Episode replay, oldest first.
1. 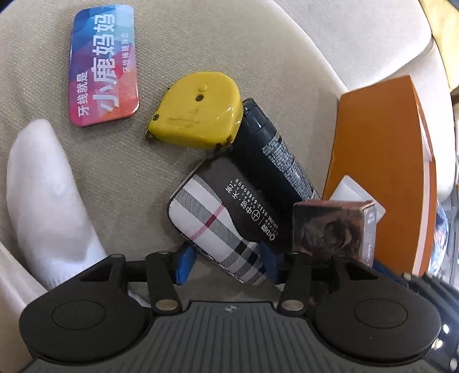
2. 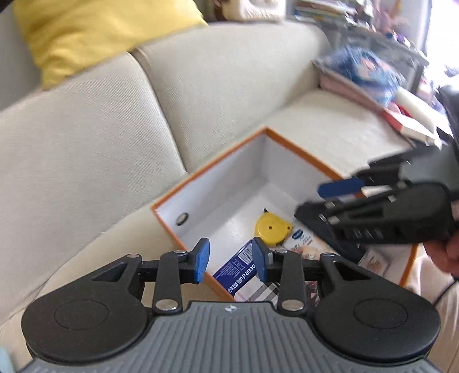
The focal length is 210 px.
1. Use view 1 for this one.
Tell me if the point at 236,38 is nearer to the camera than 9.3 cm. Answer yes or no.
no
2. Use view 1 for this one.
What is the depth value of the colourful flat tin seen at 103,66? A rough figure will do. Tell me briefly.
9 cm.
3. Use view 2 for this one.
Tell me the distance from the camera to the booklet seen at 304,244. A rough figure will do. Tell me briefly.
That's 31 cm.
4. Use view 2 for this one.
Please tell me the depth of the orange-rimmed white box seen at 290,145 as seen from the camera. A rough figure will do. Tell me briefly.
That's 30 cm.
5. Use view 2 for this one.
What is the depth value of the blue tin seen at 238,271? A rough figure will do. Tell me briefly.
The blue tin seen at 238,271 sits about 29 cm away.
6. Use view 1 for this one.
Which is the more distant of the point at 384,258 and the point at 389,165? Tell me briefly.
Looks like the point at 389,165.
